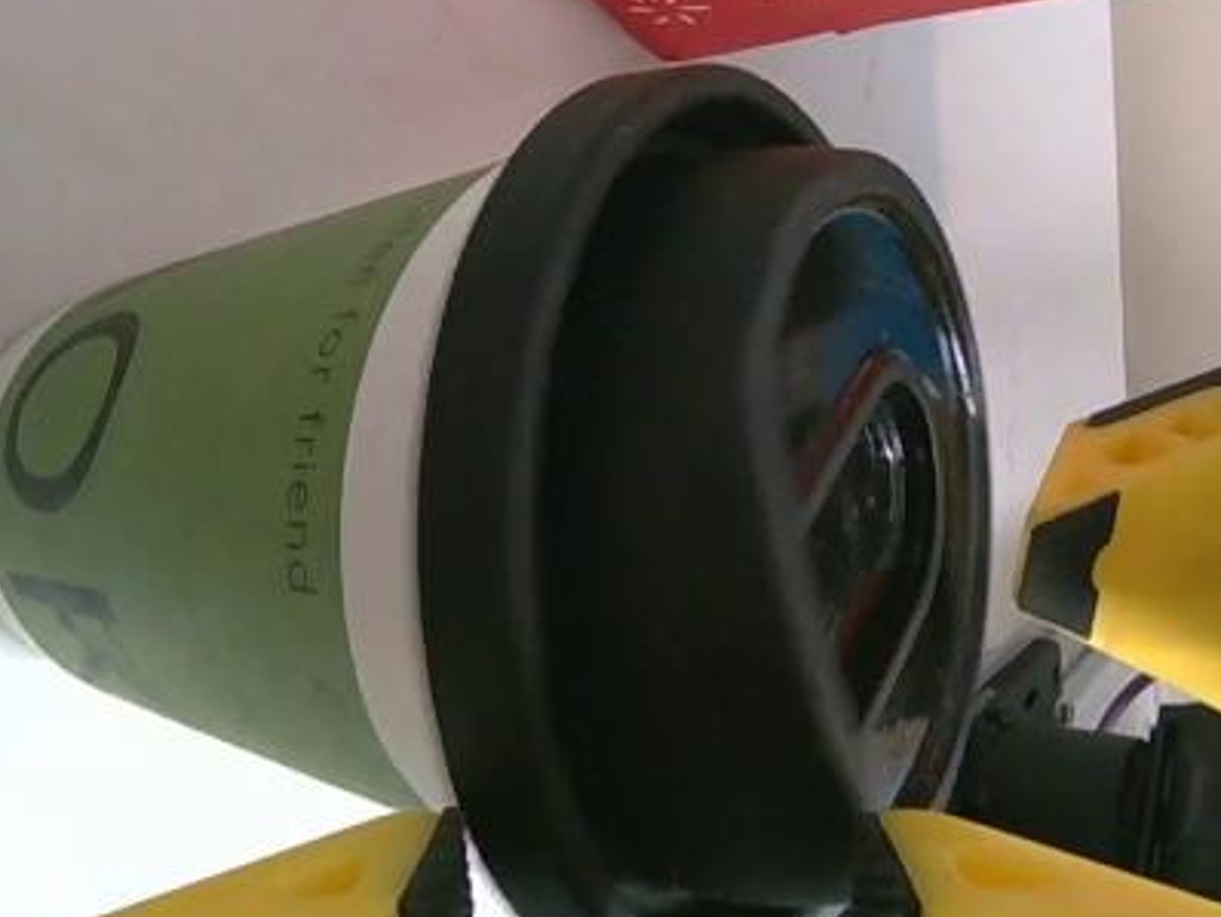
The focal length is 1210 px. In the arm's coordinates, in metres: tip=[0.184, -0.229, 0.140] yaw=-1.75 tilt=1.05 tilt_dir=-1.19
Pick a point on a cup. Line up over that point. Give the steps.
Cup: pixel (240, 547)
Spot straight below the gripper: (660, 870)
Gap right in the picture: about -0.010 m
Gap up in the picture: about 0.025 m
Picture right, in the arm's axes = (cos(yaw), sin(yaw)) = (cos(-1.75), sin(-1.75)) = (-0.178, -0.984)
Picture up, in the arm's axes = (-sin(yaw), cos(yaw)) = (0.984, -0.178)
Move = gap right * picture right + gap up * picture up = -0.010 * (-0.178, -0.984) + 0.025 * (0.984, -0.178) = (0.026, 0.005) m
Goal = tip + move = (0.184, -0.229) + (0.026, 0.005) = (0.210, -0.224) m
Distance to move = sqrt(0.026^2 + 0.005^2) = 0.026 m
Lined up already (within 0.02 m)? 0.026 >= 0.02, so no
